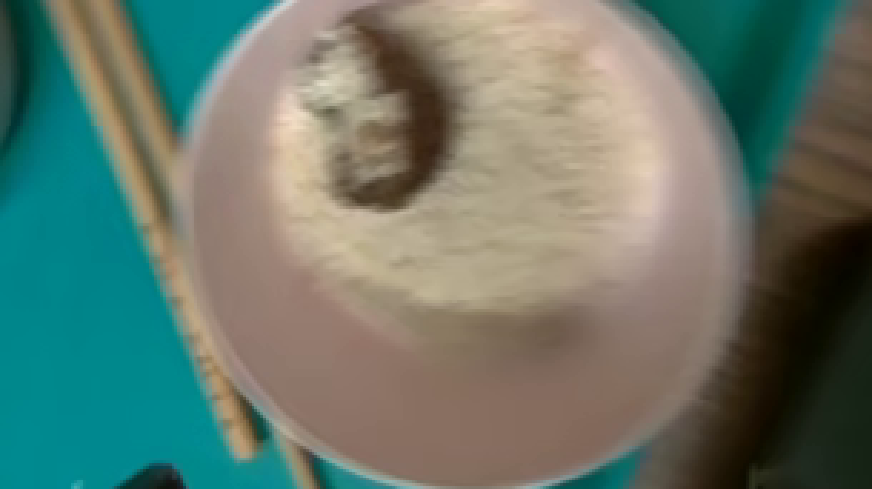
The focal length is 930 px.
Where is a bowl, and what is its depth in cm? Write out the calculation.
Pixel: (441, 424)
Endpoints: (194, 269), (742, 170)
Apparent size = √((742 - 194)² + (269 - 170)²) = 557 px
True size ≈ 12.5 cm
Depth = focal length × true size / apparent size = 930 × 12.5 / 557 = 20.9 cm
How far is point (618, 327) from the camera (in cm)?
22.7
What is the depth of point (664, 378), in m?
0.21
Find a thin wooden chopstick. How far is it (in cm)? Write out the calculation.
Pixel: (84, 7)
Endpoints: (71, 70), (137, 42)
Apparent size = √((137 - 71)² + (70 - 42)²) = 72 px
True size ≈ 1.9 cm
Depth = focal length × true size / apparent size = 930 × 1.9 / 72 = 24.5 cm
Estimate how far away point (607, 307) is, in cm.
23.1
